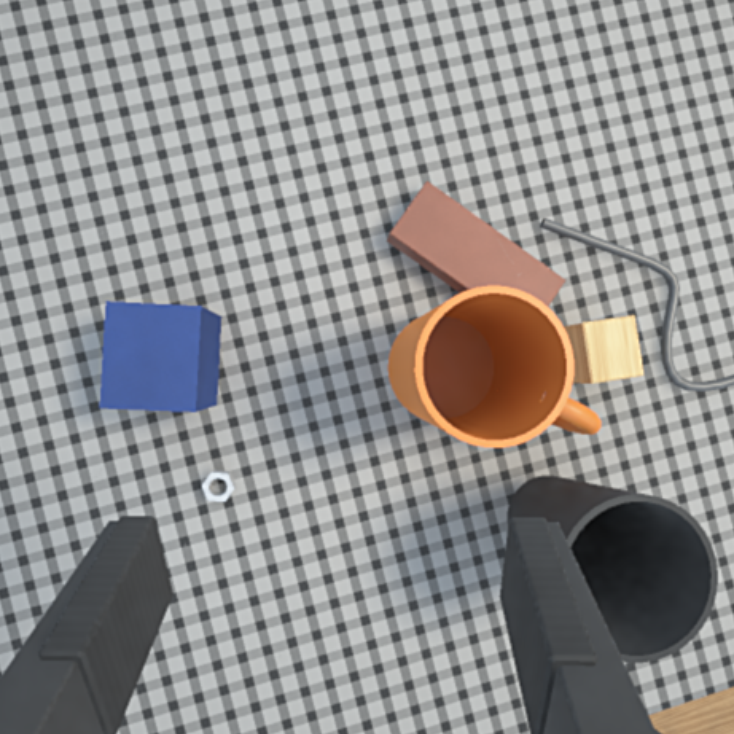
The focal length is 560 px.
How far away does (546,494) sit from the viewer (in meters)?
0.298

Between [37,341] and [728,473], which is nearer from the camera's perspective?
[37,341]

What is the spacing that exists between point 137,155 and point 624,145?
299 mm

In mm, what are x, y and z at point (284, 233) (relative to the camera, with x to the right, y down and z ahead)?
(-50, -80, 335)

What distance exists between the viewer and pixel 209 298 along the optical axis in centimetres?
33.2

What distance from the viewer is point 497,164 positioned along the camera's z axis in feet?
1.129

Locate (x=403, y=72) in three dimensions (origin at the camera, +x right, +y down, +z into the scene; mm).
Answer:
(22, -181, 340)

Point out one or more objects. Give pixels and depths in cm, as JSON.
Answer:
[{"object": "block", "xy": [160, 357], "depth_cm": 27.8}, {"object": "nut", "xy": [212, 492], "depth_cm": 32.6}, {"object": "mug", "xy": [489, 370], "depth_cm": 33.9}, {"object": "cup", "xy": [631, 561], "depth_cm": 29.6}]

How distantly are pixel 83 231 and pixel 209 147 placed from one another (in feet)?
0.291

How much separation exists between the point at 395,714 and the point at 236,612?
113 millimetres

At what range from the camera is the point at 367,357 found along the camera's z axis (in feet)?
1.110

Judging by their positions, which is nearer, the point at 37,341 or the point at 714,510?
the point at 37,341

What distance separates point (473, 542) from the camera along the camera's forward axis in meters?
0.342

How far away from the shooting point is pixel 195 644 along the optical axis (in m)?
0.331

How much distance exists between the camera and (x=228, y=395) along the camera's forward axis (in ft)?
1.092

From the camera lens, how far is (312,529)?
33.6 cm

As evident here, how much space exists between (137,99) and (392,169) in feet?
0.513
